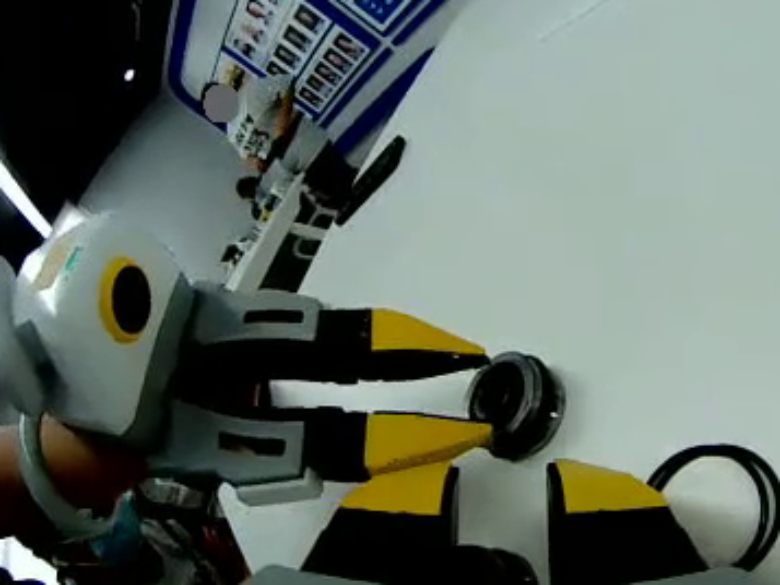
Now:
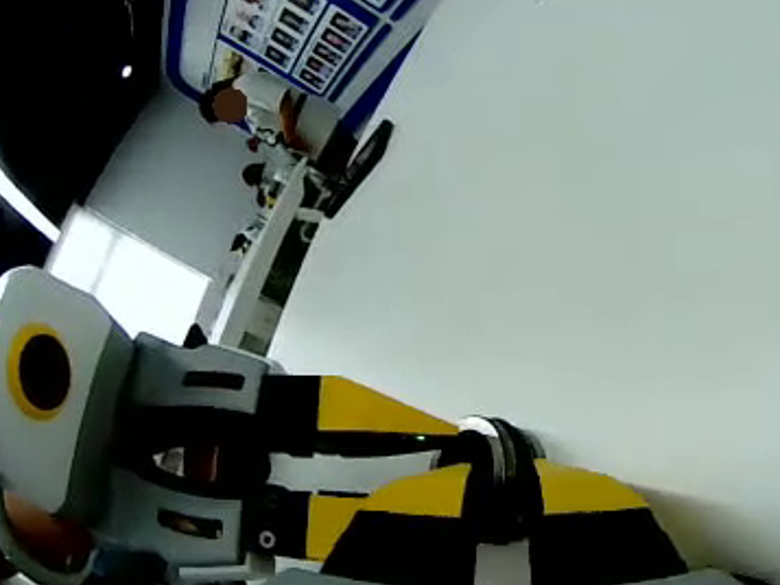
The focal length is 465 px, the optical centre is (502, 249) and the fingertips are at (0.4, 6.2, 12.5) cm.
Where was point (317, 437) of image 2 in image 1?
[369, 359]
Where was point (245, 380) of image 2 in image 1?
[304, 315]
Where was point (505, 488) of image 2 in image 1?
[527, 421]
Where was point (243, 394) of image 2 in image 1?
[303, 326]
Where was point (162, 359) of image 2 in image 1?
[221, 302]
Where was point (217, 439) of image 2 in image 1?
[272, 372]
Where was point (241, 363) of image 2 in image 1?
[298, 302]
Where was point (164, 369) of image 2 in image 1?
[224, 310]
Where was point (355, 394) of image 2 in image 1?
[402, 322]
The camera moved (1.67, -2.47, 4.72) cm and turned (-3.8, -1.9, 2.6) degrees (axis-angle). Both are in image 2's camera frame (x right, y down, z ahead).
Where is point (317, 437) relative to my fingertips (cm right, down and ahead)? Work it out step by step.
Match in image 1: (369, 359)
Lens distortion: too large to triangulate
Estimated depth ≈ 13.1 cm
Right of the camera ≈ -5.9 cm
Down from the camera ≈ 6.0 cm
Offset = (right, down, depth) - fingertips = (-5.9, 6.0, 13.1) - (0.4, 6.2, 12.5) = (-6.3, -0.2, 0.6) cm
Is that point where the fingertips would close? no
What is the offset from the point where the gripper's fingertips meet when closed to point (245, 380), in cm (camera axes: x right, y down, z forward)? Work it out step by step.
Match in image 1: (304, 315)
Lens distortion: too large to triangulate
Estimated depth ≈ 13.5 cm
Right of the camera ≈ -8.6 cm
Down from the camera ≈ 4.4 cm
Offset = (right, down, depth) - fingertips = (-8.6, 4.4, 13.5) - (0.4, 6.2, 12.5) = (-9.0, -1.8, 1.0) cm
Is that point where the fingertips would close? no
